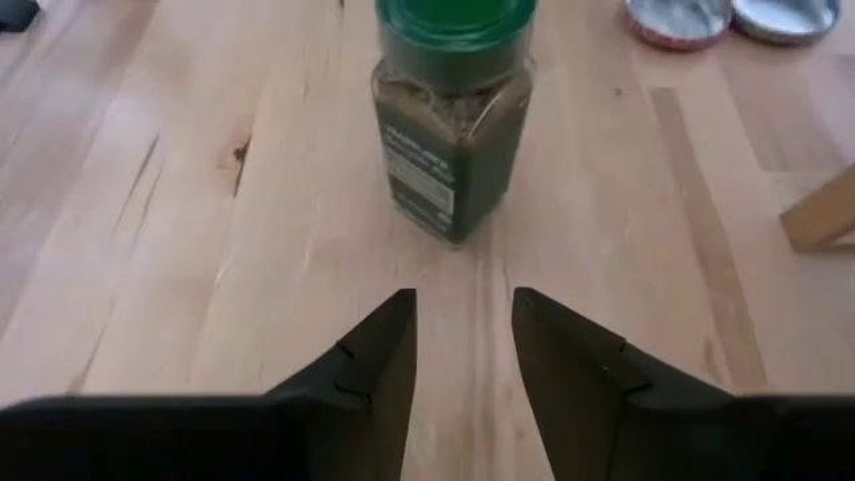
Input: How far ahead, along the approach direction, is the green-capped jar from the gripper fingers? No need to be exact. Tell me briefly.
Output: Approximately 4 cm.
Input: pointing line of jaws within 2 cm of the green-capped jar
(yes/no)
Output: no
